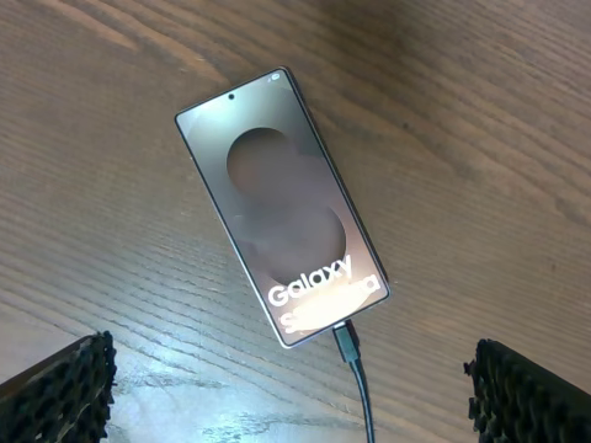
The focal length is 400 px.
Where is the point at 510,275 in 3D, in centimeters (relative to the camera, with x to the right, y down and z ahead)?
(15.2, 3.8, 27.8)

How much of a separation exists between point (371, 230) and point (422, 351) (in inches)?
3.56

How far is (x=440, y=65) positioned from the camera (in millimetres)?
275

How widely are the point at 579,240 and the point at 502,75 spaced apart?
5.17 inches

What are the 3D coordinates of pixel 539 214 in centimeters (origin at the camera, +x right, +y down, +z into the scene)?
(17.5, -0.5, 28.1)

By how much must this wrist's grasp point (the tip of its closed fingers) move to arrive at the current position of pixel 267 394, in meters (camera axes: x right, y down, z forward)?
(-0.019, 0.079, 0.166)

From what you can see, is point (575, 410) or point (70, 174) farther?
point (70, 174)

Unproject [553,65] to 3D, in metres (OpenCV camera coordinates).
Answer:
(0.187, -0.113, 0.284)

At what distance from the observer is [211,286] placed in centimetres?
25.8

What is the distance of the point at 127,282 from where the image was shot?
252 mm

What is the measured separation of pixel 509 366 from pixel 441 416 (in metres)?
0.229

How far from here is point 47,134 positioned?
0.249m

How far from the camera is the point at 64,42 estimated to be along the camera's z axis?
25.0 cm

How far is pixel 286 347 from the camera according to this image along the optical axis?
10.31 inches

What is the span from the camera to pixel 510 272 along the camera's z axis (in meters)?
0.278

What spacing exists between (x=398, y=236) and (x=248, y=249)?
10.1cm

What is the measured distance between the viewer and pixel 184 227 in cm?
25.6

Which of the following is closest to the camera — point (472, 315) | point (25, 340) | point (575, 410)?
point (575, 410)

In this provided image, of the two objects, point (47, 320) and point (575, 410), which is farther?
point (47, 320)

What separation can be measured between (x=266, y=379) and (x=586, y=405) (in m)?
0.222

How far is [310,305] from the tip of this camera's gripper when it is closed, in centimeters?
16.1

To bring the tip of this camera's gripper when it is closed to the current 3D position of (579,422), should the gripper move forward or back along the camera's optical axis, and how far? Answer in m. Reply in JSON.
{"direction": "back", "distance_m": 0.036}

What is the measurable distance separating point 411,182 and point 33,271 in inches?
9.78

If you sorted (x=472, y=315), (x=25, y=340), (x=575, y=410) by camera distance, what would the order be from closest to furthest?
(x=575, y=410) → (x=25, y=340) → (x=472, y=315)

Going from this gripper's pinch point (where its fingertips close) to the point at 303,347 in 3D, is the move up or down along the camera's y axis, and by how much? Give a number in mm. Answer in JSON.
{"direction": "down", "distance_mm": 49}

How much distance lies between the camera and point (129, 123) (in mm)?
254

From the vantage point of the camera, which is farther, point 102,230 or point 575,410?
point 102,230
